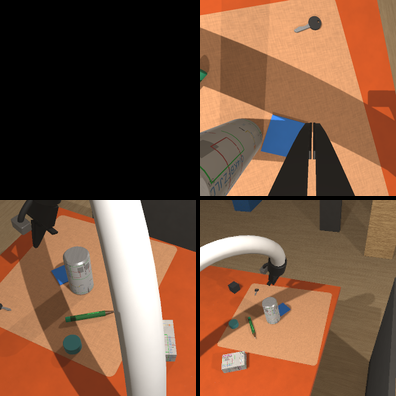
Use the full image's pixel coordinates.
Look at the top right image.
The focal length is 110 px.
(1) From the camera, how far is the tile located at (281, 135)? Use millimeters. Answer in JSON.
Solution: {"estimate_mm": 200}
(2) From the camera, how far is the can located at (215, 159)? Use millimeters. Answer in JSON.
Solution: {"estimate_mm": 100}
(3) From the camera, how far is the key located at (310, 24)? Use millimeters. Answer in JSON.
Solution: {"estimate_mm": 196}
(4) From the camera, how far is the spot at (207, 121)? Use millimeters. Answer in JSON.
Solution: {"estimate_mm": 201}
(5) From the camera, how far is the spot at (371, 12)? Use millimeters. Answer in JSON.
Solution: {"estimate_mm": 199}
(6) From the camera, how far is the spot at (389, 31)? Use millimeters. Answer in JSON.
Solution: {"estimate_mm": 908}
